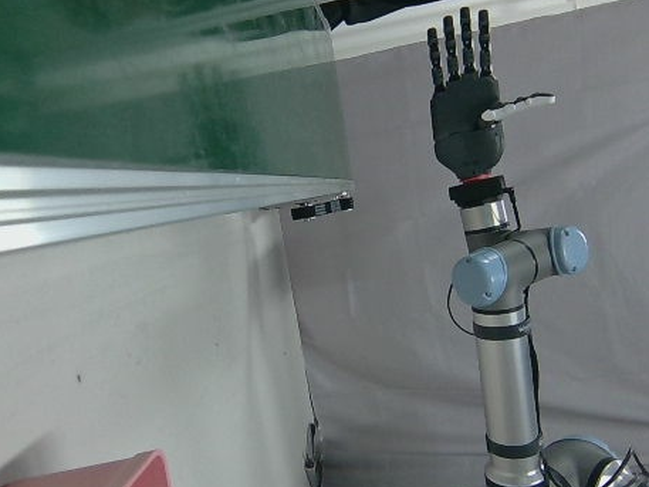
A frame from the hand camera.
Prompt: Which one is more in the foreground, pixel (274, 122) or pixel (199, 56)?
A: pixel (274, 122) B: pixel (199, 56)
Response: B: pixel (199, 56)

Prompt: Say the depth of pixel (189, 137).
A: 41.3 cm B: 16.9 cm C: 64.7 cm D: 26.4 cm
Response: D: 26.4 cm

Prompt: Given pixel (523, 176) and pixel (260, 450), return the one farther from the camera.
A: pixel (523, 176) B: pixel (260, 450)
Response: A: pixel (523, 176)

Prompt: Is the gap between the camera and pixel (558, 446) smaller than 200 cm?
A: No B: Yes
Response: B: Yes

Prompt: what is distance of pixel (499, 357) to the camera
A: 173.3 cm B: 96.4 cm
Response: B: 96.4 cm

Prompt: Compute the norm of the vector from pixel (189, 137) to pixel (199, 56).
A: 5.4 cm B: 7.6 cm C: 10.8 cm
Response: A: 5.4 cm

